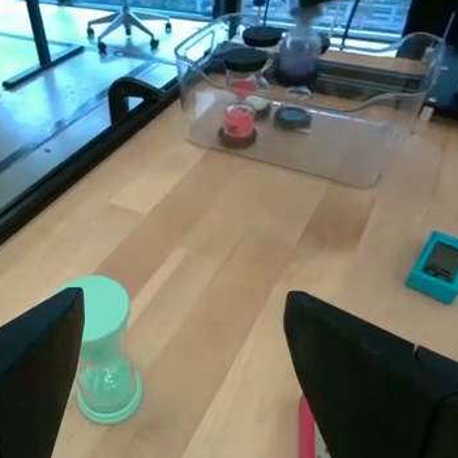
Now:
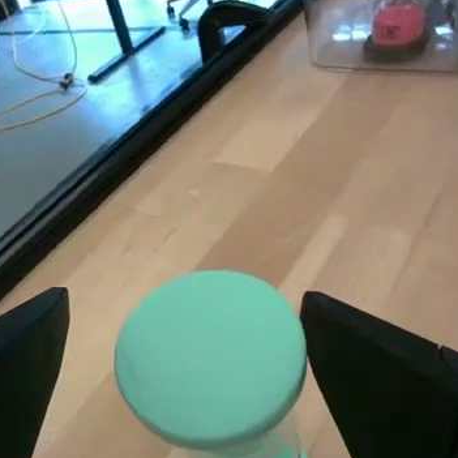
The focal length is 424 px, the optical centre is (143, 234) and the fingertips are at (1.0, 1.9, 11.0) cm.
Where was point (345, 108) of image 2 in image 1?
[200, 175]
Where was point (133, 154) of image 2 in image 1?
[53, 190]
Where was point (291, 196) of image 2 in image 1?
[156, 232]
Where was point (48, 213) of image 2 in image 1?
out of view
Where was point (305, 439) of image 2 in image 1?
[138, 364]
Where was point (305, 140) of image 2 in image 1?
[171, 194]
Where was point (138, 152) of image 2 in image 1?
[56, 188]
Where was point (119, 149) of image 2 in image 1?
[42, 185]
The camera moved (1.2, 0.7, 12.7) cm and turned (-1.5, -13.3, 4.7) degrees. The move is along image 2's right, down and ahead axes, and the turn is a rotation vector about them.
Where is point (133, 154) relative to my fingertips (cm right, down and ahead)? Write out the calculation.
Same point in image 1: (53, 190)
Lens distortion: small
With the camera's turn undone = (53, 190) rotated by (1.5, 13.3, -4.7) degrees = (149, 183)
Parallax in y = 183 - 154 = 29 px
Pixels from centre = 183 - 234 = -51 px
Depth = (focal length * move down - pixels from centre * move ahead) / parallax = (424 * 0.7 - (-51) * 12.7) / 29 = (296.8 - (-647.7)) / 29 = 944.5 / 29 = 32.6 cm
Right of the camera = (x - centre x) * depth / focal length = (133 - 143) * 32.6 / 424 = -0.8 cm
Down from the camera = (y - centre y) * depth / focal length = (154 - 234) * 32.6 / 424 = -6.2 cm
Offset = (right, down, depth) - fingertips = (-0.8, -6.2, 32.6) - (1.0, 1.9, 11.0) = (-1.8, -8.1, 21.6) cm
Between the fingers? no
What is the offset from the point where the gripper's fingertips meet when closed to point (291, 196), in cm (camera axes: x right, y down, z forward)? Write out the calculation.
Same point in image 1: (156, 232)
Lens distortion: small
With the camera's turn undone = (156, 232) rotated by (1.5, 13.3, -4.7) degrees = (256, 215)
Parallax in x = 256 - 291 = -35 px
Pixels from centre = 256 - 143 = 113 px
Depth = (focal length * move right - pixels from centre * move ahead) / parallax = (424 * 1.2 - 113 * 12.7) / (-35) = (508.8 - 1435.1) / (-35) = -926.3 / (-35) = 26.5 cm
Right of the camera = (x - centre x) * depth / focal length = (291 - 143) * 26.5 / 424 = 9.2 cm
Down from the camera = (y - centre y) * depth / focal length = (196 - 234) * 26.5 / 424 = -2.4 cm
Offset = (right, down, depth) - fingertips = (9.2, -2.4, 26.5) - (1.0, 1.9, 11.0) = (8.2, -4.3, 15.5) cm
Between the fingers? no
